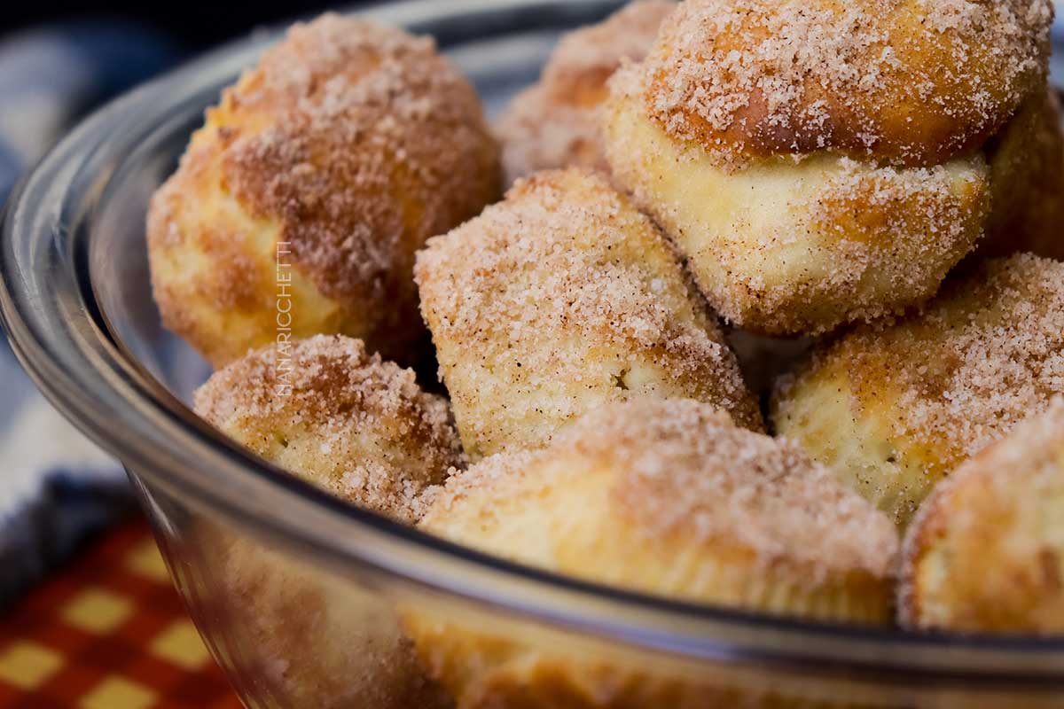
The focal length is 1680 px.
Along the viewing direction, how far away is the cinnamon sugar coated doughnut ball at (320, 192) (inches)? A rough figure will do. Format: JSON Answer: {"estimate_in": 8}
Determine whether the cinnamon sugar coated doughnut ball at (320, 192) is narrower than 3 inches. Format: JSON Answer: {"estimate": true}
